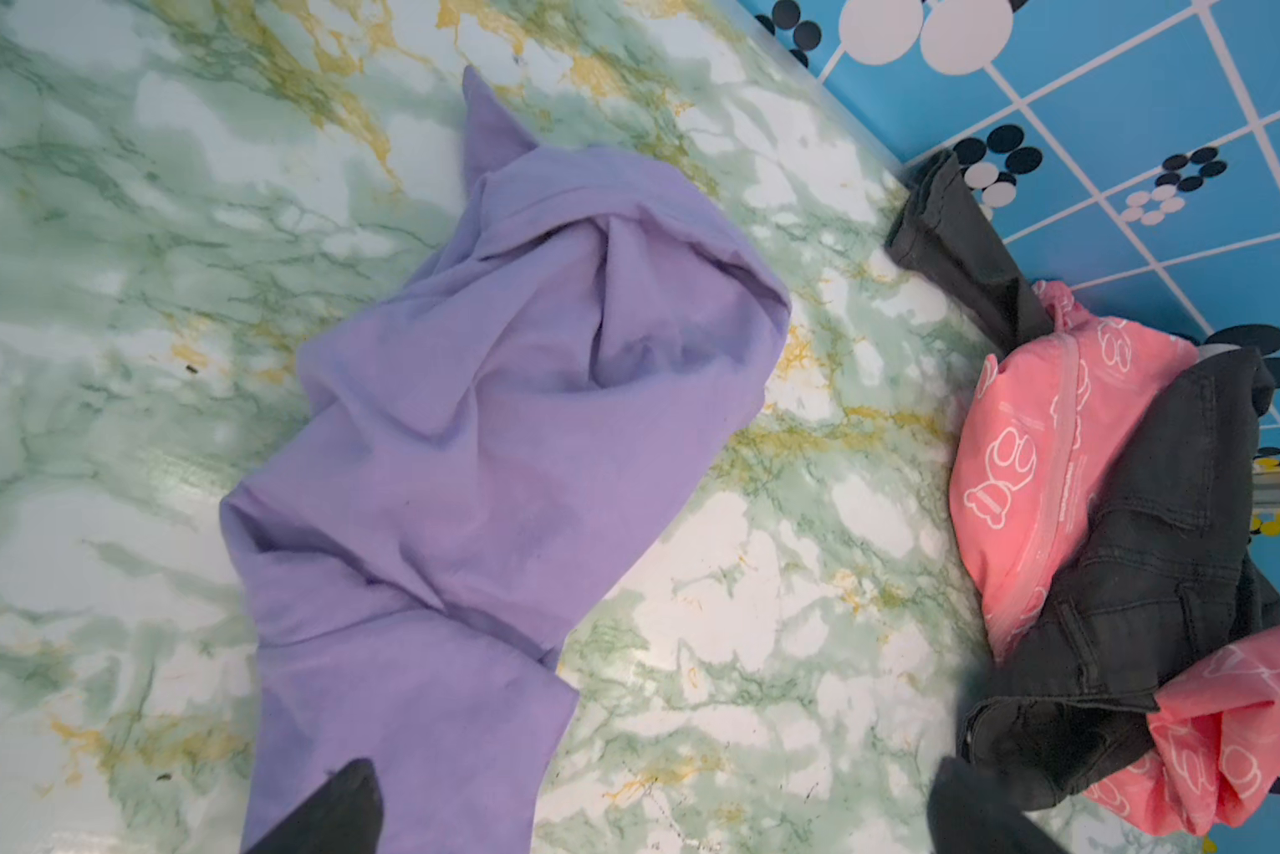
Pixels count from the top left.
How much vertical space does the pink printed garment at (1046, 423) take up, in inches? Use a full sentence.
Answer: As it sits, the pink printed garment at (1046, 423) is 2.8 inches tall.
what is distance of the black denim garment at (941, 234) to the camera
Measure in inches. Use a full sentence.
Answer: The range from the camera to the black denim garment at (941, 234) is 16.5 inches.
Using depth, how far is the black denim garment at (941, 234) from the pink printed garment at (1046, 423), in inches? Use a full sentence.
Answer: The distance separating the black denim garment at (941, 234) and the pink printed garment at (1046, 423) is roughly 6.0 inches.
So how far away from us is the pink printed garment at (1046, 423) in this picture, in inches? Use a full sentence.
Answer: From the lens, the pink printed garment at (1046, 423) is about 16.4 inches away.
